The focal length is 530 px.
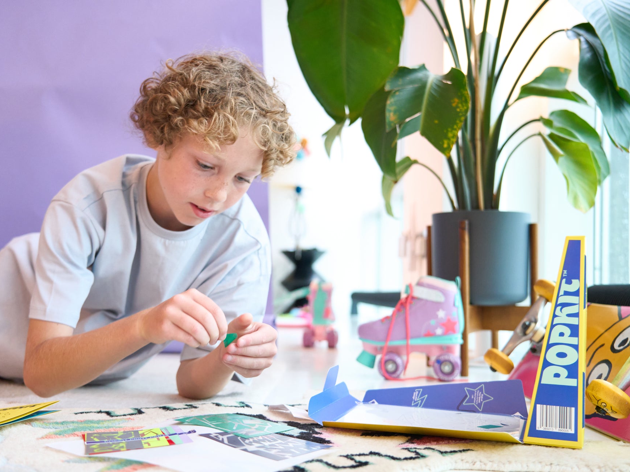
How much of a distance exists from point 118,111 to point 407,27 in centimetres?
142

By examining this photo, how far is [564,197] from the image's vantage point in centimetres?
156

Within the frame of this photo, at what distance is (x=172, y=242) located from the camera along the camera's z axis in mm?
950

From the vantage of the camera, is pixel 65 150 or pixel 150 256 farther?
pixel 65 150

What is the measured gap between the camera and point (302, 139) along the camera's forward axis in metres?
3.85

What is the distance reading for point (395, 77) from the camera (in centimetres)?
107

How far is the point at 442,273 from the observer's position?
4.07 ft

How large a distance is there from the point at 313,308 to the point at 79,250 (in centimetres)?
115

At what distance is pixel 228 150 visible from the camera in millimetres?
771

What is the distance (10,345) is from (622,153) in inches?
60.3

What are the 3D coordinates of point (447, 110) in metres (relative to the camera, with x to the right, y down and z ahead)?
(0.25, -0.24, 0.99)

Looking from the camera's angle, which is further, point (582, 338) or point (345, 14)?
point (345, 14)

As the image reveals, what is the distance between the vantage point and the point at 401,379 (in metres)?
1.13

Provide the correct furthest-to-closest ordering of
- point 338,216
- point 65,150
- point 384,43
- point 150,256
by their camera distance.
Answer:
point 338,216 → point 65,150 → point 384,43 → point 150,256

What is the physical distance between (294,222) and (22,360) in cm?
303

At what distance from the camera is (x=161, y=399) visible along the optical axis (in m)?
0.90

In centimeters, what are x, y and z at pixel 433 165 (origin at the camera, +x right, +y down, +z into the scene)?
(41, -25, 185)

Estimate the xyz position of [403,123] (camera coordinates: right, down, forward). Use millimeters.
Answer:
(181, -231, 1080)

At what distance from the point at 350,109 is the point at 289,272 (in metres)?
2.82

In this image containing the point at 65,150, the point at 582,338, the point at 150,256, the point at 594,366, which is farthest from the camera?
the point at 65,150

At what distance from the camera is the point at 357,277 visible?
13.9 ft

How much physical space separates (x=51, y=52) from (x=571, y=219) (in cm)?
175

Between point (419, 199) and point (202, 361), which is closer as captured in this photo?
point (202, 361)
